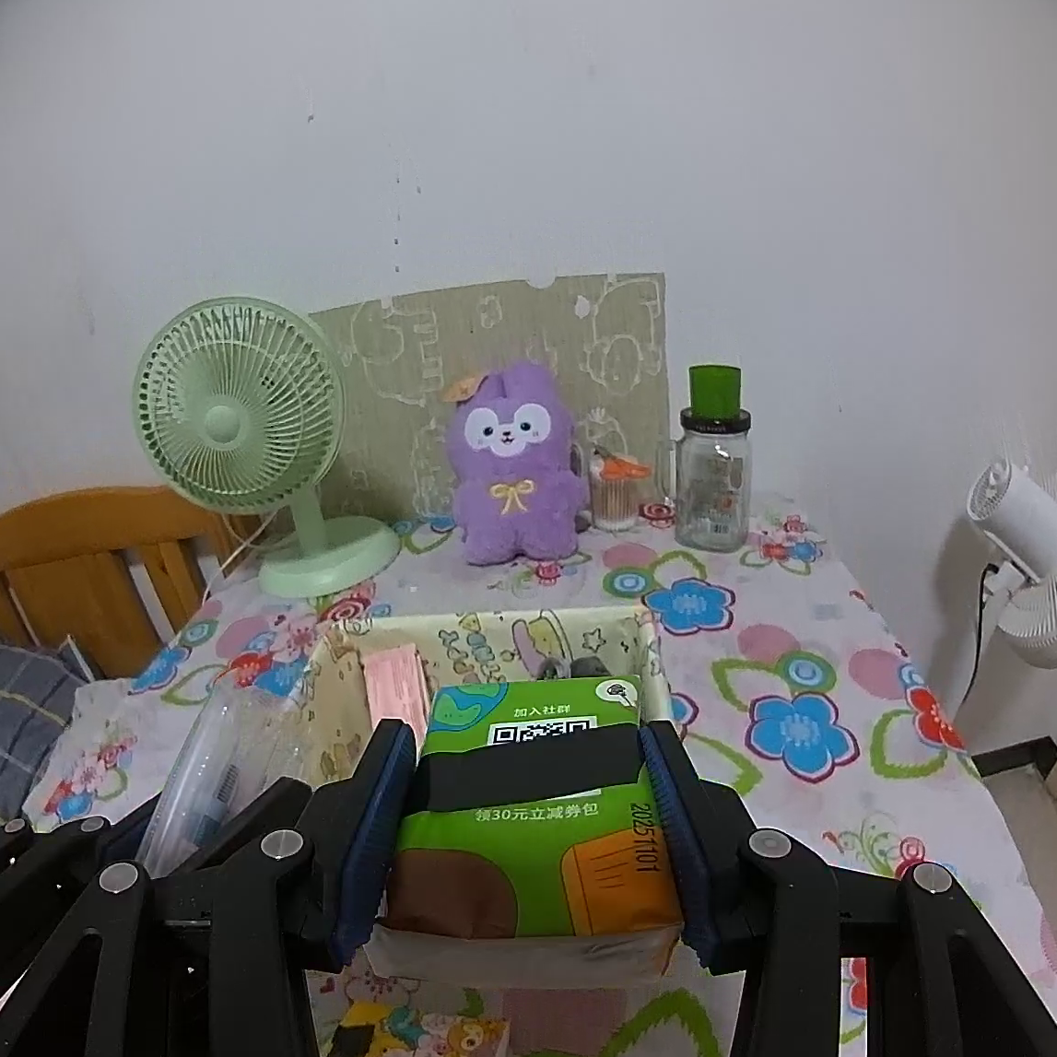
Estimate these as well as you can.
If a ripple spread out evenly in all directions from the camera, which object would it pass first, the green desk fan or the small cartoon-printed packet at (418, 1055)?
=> The small cartoon-printed packet.
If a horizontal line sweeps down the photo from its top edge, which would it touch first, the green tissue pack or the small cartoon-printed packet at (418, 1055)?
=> The green tissue pack.
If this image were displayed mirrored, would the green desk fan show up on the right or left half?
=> Right.
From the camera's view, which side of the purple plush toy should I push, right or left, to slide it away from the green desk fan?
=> Left.
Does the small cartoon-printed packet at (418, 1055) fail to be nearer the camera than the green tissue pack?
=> Yes.
